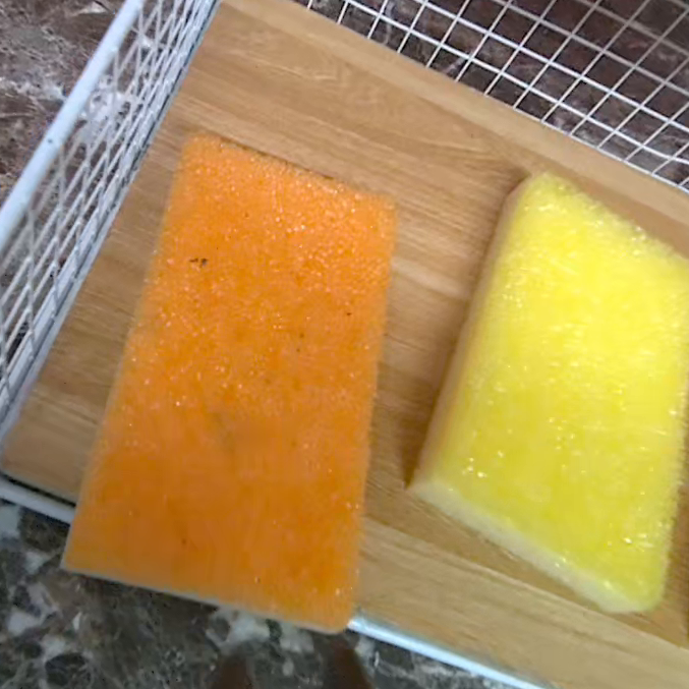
Operator: From the viewpoint of someone facing the lens, which side is the yellow sponge seen at (557, 440) on when compared to the orange sponge seen at (231, 457), right or left?
Robot: Left.
Operator: Suppose a sheet of paper hides the photo's left half. Would most of the yellow sponge seen at (557, 440) be hidden?
Robot: No.
